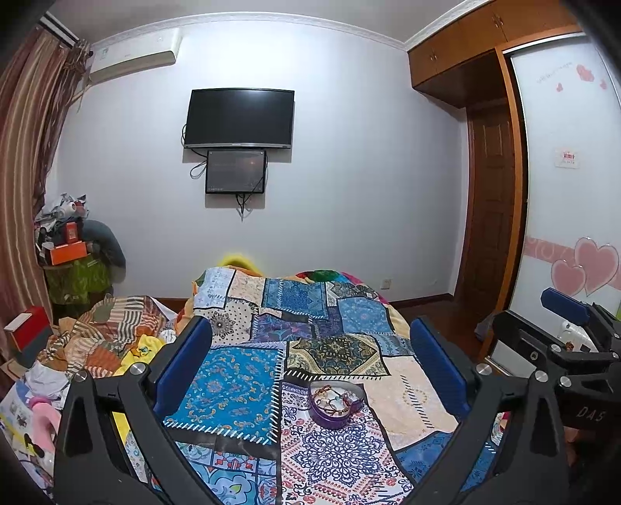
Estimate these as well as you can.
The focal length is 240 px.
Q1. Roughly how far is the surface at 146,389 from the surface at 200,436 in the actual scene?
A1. about 31.0cm

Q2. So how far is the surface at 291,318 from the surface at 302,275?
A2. about 28.8cm

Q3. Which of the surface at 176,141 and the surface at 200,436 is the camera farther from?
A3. the surface at 176,141

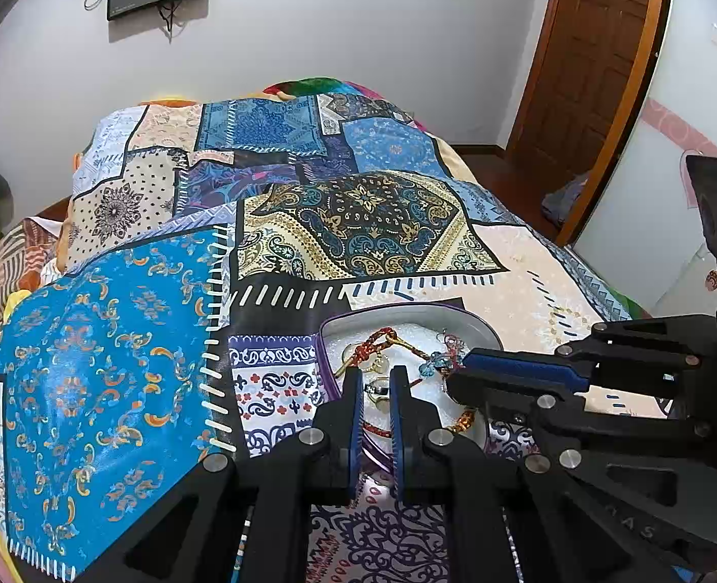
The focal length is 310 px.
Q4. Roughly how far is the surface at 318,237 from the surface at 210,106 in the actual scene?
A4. about 54.9cm

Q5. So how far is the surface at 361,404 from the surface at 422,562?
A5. about 9.3cm

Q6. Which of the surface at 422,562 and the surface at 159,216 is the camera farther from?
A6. the surface at 159,216

